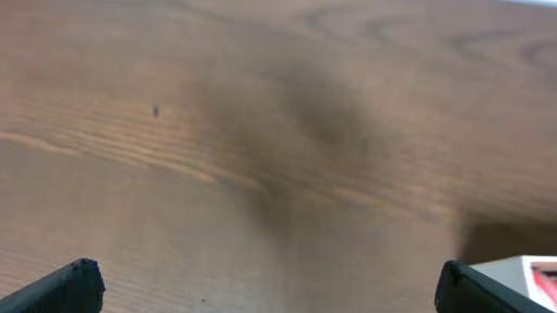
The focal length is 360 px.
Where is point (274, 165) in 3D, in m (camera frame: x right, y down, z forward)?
(-0.005, 0.010, 0.399)

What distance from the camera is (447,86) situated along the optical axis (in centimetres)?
44.8

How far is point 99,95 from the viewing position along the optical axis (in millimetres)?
426

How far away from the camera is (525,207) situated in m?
0.391

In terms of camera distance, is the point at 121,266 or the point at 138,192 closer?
the point at 121,266

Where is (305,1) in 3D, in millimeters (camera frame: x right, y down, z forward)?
(37, -217, 495)

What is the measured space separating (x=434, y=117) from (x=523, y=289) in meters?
0.219

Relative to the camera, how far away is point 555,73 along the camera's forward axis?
0.461 m

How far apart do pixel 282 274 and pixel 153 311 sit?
0.129 m

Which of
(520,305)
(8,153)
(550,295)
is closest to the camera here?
(520,305)

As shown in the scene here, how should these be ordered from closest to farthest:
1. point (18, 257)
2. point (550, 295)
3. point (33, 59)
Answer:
point (550, 295) → point (18, 257) → point (33, 59)

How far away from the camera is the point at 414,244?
0.371 metres

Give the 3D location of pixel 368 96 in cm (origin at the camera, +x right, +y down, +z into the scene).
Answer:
(11.0, -7.4, 43.8)

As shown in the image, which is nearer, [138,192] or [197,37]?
[138,192]

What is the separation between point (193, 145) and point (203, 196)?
0.206 ft

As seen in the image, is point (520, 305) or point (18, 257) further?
point (18, 257)

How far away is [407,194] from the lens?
0.391 meters

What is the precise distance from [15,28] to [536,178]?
26.70 inches

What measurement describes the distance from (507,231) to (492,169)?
0.070 m

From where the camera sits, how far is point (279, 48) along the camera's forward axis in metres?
0.462

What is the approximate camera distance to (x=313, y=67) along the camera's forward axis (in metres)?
0.452

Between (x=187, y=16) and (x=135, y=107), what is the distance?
15.1cm

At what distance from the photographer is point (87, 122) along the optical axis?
41.2cm
